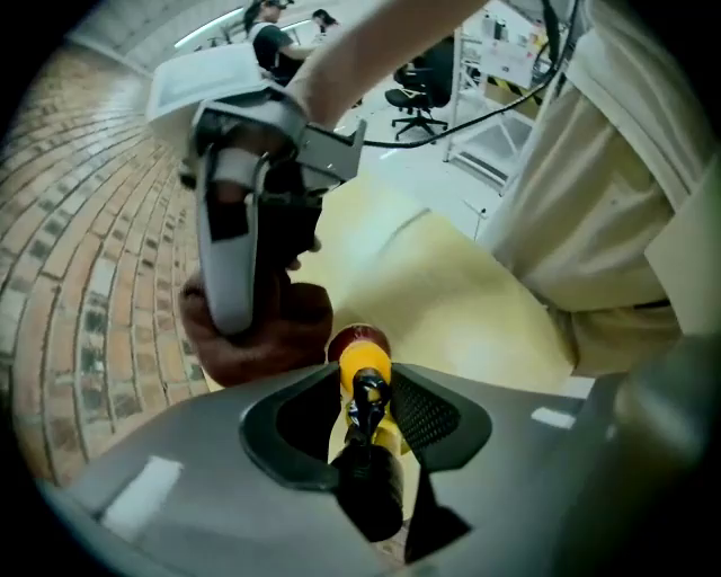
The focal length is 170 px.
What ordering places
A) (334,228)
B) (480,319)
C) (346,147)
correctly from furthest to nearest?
(334,228) → (480,319) → (346,147)

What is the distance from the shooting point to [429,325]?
0.755ft

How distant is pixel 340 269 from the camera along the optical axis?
0.29m

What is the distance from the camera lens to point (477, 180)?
113.1 centimetres

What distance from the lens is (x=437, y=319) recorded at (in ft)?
0.75

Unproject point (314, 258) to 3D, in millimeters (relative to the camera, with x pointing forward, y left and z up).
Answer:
(305, 88, 46)

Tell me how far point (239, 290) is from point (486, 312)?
28.8 centimetres

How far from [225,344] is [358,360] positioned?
0.10 m

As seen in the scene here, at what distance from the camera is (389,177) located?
1.32 m

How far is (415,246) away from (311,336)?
21.6 cm

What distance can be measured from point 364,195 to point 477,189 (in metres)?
1.33

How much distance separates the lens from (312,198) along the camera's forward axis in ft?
0.43

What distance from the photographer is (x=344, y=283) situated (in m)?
0.28

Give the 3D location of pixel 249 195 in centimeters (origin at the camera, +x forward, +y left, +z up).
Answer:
(9.3, 7.4, 5.8)

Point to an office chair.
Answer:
[419, 97]

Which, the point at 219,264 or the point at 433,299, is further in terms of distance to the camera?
the point at 433,299

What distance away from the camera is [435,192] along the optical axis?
3.874 ft
